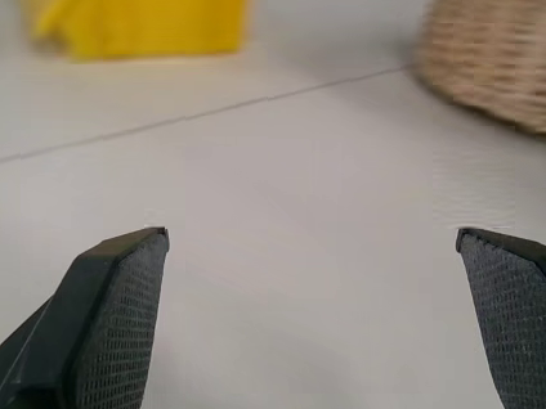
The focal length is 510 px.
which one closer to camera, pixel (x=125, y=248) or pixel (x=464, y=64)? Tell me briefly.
Comparing pixel (x=125, y=248) and pixel (x=464, y=64), the smaller distance from the camera belongs to pixel (x=125, y=248).

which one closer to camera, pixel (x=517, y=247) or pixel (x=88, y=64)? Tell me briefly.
Comparing pixel (x=517, y=247) and pixel (x=88, y=64), the smaller distance from the camera belongs to pixel (x=517, y=247).

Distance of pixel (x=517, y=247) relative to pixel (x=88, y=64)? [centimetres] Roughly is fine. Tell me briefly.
Pixel (x=88, y=64) and pixel (x=517, y=247) sit about 36 centimeters from each other.

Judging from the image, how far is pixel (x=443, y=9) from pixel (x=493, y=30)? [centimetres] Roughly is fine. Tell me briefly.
The estimated distance from pixel (x=493, y=30) to pixel (x=443, y=9) is 5 centimeters.

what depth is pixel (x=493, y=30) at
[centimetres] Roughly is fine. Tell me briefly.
Pixel (x=493, y=30) has a depth from the camera of 37 centimeters.

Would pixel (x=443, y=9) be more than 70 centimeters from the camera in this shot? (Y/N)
N

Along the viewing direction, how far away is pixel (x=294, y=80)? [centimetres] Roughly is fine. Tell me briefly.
The camera is separated from pixel (x=294, y=80) by 42 centimeters.

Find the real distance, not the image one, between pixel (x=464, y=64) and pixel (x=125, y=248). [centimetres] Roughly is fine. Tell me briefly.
The actual distance between pixel (x=464, y=64) and pixel (x=125, y=248) is close to 38 centimeters.

